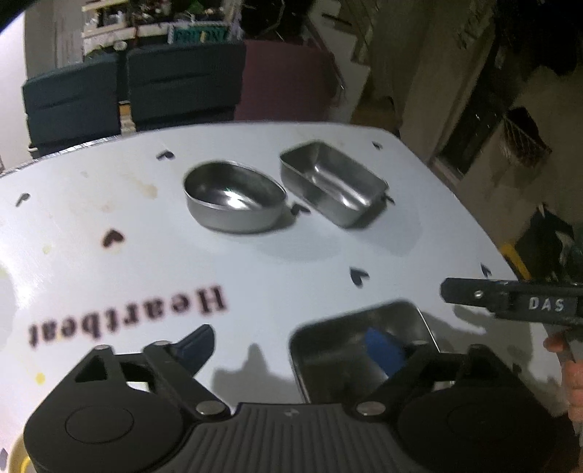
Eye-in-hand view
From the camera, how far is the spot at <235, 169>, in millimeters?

around 289 mm

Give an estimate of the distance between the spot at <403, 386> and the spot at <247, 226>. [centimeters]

around 23.4 cm

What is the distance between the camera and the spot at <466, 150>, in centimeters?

around 191.2 cm

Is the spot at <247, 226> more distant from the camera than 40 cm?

no

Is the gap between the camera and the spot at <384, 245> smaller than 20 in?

yes

